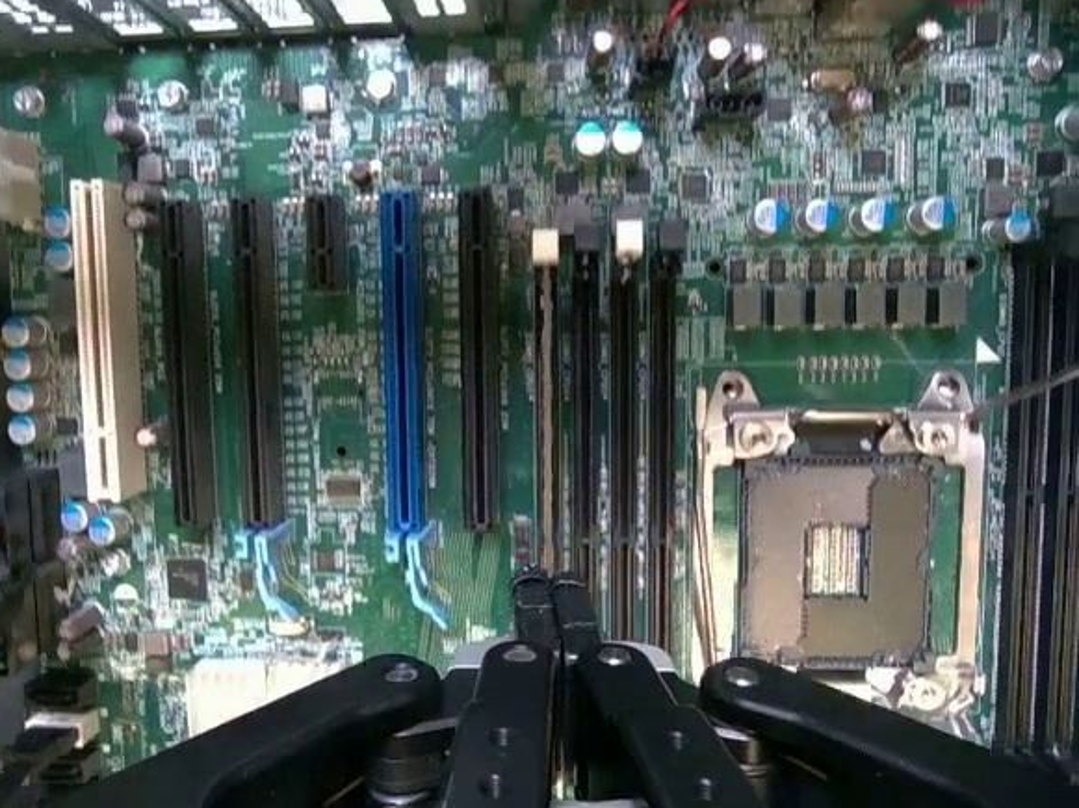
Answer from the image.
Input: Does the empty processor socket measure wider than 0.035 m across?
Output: Yes
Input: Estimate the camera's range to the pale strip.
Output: 0.196 m
